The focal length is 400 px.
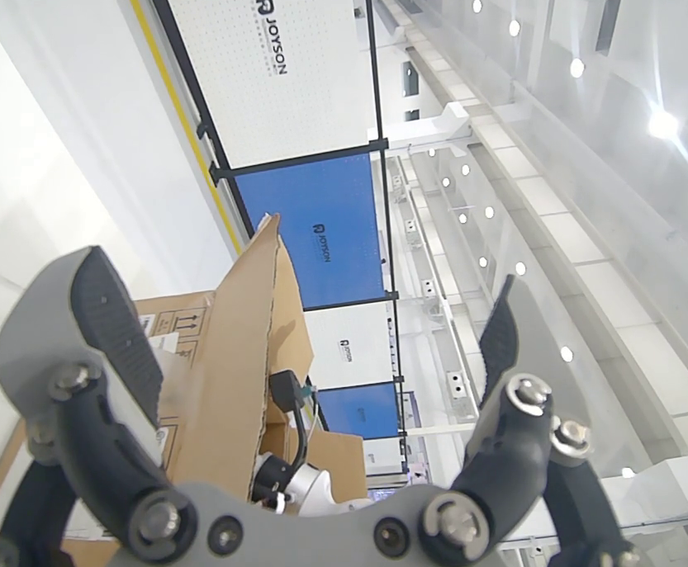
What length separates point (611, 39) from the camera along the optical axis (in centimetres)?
470.1

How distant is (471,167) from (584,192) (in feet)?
7.311

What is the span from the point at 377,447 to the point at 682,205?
4608mm

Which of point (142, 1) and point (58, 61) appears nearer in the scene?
point (58, 61)

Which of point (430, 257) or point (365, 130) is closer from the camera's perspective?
point (365, 130)

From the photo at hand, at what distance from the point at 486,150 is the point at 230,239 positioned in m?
5.746

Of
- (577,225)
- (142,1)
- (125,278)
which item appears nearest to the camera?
(125,278)

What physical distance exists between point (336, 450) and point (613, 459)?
6572 millimetres

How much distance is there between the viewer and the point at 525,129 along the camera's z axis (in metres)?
6.446

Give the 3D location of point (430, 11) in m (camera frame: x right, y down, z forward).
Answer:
(1.868, -5.805, 8.133)

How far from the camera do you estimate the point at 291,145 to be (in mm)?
2517

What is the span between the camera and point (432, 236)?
791.2cm

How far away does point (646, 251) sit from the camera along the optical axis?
5062mm

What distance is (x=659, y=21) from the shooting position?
13.129ft

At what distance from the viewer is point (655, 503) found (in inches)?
191.71

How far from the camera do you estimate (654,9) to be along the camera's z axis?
3.993 m

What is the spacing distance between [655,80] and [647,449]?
176.40 inches

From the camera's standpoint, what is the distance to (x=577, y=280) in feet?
18.542

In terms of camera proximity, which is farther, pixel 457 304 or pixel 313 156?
pixel 457 304

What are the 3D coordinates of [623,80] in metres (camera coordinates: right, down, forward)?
(3.327, -2.414, 4.668)

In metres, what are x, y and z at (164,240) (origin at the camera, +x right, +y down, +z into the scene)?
(-0.882, -0.211, 1.865)

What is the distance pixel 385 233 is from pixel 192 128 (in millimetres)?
1594

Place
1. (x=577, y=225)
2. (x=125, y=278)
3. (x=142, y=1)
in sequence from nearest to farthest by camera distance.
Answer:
(x=125, y=278), (x=142, y=1), (x=577, y=225)
